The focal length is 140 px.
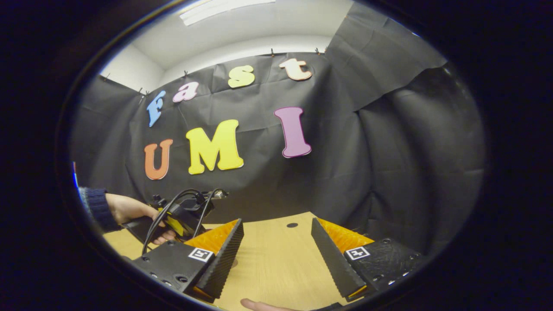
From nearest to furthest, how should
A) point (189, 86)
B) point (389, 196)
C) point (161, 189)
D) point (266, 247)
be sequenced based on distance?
point (266, 247), point (389, 196), point (161, 189), point (189, 86)

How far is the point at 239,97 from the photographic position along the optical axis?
82.3 cm

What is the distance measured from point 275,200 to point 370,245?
2.241 feet

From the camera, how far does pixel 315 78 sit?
760mm

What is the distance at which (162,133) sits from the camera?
756 millimetres

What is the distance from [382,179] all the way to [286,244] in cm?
59.0

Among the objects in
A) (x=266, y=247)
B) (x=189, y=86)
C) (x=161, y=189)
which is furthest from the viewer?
(x=189, y=86)

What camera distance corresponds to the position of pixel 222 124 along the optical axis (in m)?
0.78

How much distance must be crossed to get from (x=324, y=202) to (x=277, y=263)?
18.58 inches

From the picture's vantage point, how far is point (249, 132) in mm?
757

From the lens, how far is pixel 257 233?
55.5 cm

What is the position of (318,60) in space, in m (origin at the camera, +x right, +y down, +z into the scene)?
(0.315, -0.874, 0.791)

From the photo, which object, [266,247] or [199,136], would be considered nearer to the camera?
[266,247]

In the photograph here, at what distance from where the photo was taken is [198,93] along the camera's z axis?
0.84 meters

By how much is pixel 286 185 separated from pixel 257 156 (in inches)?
9.09

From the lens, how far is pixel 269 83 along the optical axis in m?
0.83

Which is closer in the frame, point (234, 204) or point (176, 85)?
point (234, 204)

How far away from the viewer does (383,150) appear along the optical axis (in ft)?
1.81

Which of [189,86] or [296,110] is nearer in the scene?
[296,110]

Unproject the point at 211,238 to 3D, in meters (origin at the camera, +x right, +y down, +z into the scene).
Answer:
(-0.059, 0.079, 0.091)

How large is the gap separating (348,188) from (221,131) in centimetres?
81.6

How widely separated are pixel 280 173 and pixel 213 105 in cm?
69.1

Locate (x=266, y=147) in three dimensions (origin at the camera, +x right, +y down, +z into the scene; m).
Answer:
(-0.064, -0.065, 0.726)
